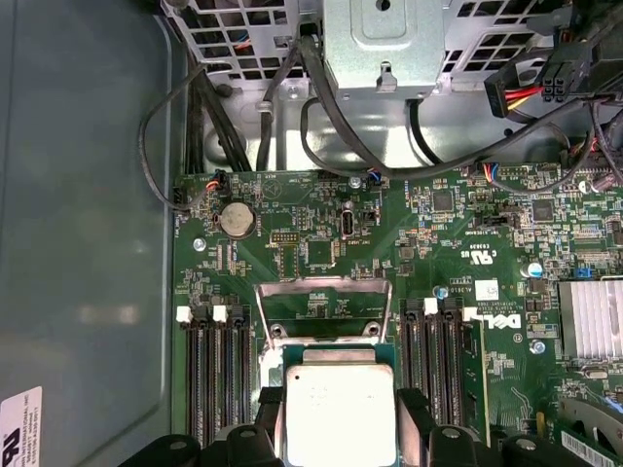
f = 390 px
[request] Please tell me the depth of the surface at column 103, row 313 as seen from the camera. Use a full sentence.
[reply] The z-distance from the camera to the surface at column 103, row 313 is 16 cm.
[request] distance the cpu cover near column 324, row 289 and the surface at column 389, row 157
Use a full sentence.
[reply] The cpu cover near column 324, row 289 and the surface at column 389, row 157 sit about 9 cm from each other.
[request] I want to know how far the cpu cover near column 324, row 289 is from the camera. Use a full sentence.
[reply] The cpu cover near column 324, row 289 has a depth from the camera of 23 cm.
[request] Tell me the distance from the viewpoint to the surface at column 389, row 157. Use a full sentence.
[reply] In camera coordinates, the surface at column 389, row 157 has a depth of 25 cm.
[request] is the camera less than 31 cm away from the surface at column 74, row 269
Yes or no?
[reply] yes
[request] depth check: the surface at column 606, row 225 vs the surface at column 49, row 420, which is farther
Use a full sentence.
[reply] Between the surface at column 606, row 225 and the surface at column 49, row 420, the object deeper in the scene is the surface at column 606, row 225.
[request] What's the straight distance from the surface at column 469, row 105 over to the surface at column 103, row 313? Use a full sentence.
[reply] A straight line from the surface at column 469, row 105 to the surface at column 103, row 313 would be 24 cm long.
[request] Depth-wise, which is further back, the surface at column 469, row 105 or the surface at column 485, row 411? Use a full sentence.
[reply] Between the surface at column 469, row 105 and the surface at column 485, row 411, the more distant from the lens is the surface at column 469, row 105.
